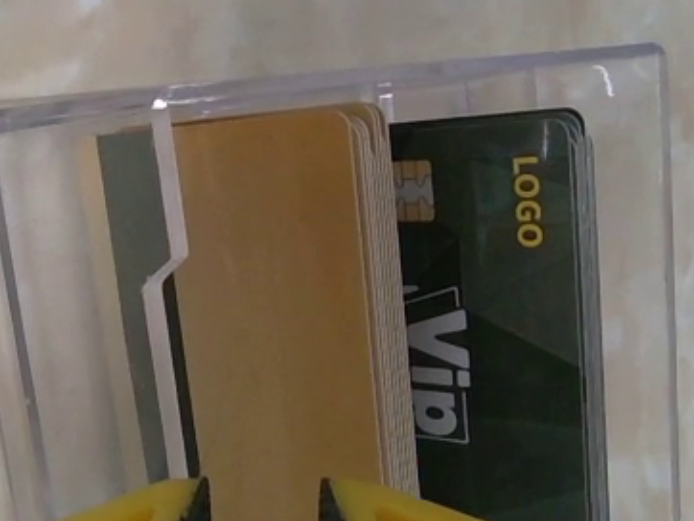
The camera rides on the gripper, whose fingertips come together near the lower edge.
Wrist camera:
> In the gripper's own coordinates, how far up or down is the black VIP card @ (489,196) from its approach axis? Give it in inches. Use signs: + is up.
0.9
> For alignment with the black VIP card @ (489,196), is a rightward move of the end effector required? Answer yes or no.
yes
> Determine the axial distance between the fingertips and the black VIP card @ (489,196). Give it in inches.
1.9
